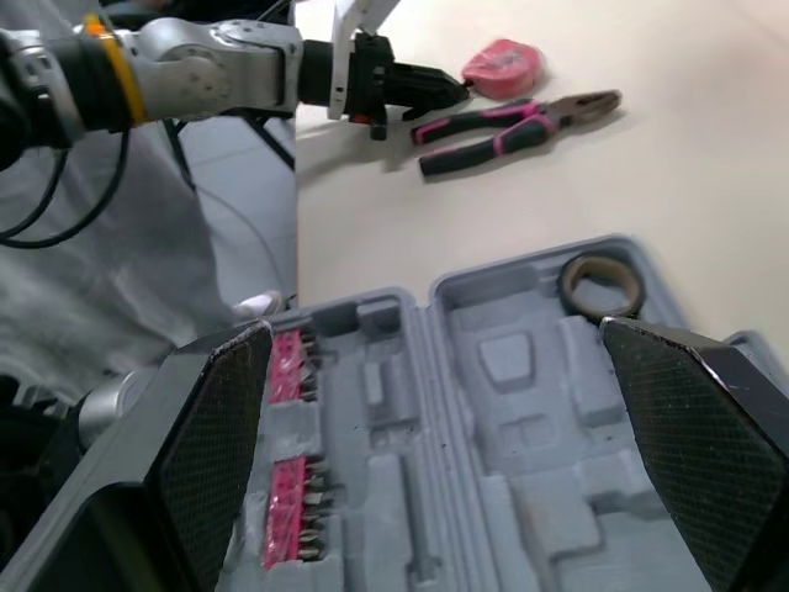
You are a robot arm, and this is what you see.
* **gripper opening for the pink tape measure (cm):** 5.7
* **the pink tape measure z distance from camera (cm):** 39.4
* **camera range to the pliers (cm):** 34.9
